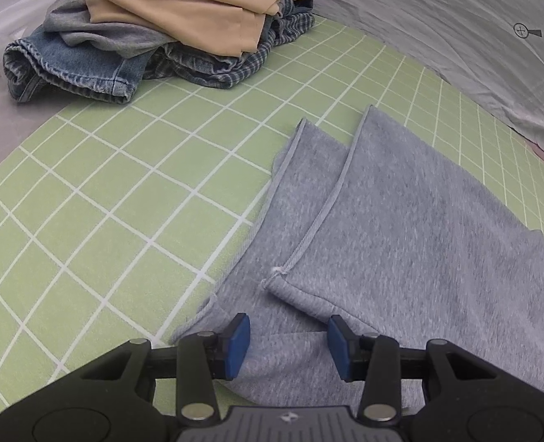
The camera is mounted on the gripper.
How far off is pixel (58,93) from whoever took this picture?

Around 0.258m.

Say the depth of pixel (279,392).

Depth: 0.144m.

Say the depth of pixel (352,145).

It's about 0.269m away.

